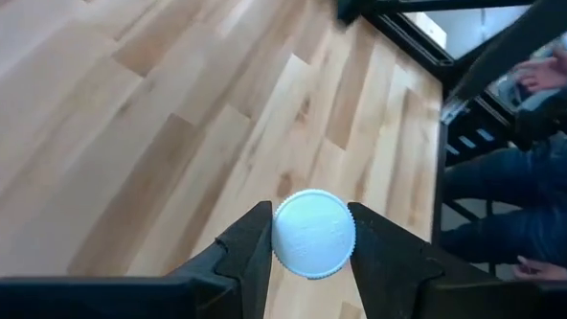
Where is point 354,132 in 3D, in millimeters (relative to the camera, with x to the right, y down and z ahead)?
(108, -40, 467)

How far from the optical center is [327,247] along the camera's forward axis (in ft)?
0.302

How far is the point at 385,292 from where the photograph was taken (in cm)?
7.5

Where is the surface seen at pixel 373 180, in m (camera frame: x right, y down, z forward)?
(0.130, 0.031, 0.450)

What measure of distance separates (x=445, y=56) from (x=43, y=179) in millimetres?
701

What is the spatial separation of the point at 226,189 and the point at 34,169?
0.170 m

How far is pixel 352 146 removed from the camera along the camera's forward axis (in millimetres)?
455

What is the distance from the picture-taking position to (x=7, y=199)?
0.816 feet

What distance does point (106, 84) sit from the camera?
317 millimetres

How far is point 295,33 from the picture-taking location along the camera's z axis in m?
0.482

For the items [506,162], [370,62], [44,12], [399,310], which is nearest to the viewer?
[399,310]

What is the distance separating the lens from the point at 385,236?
3.07 inches

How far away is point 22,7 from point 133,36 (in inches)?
3.84

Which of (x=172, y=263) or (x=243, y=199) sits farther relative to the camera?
(x=243, y=199)

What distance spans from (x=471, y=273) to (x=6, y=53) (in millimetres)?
384

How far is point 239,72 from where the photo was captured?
0.403 m

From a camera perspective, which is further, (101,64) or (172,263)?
(101,64)
